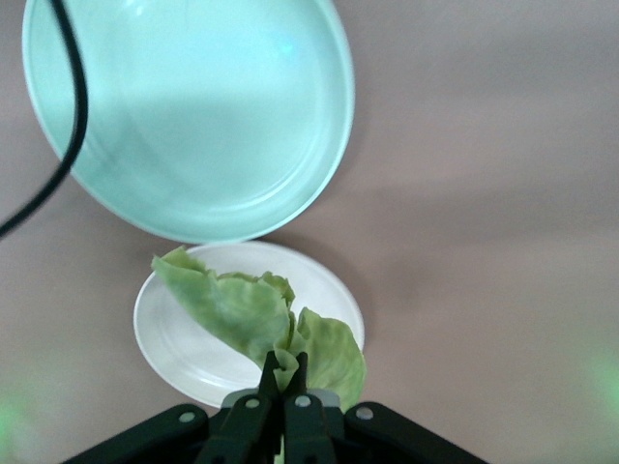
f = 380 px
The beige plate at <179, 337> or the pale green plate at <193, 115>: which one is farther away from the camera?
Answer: beige plate
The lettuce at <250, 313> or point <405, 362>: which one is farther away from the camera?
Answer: point <405, 362>
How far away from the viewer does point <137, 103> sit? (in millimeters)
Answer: 249
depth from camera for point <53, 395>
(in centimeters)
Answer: 40.7
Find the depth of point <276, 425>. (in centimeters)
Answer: 12.5
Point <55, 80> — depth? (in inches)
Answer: 9.1
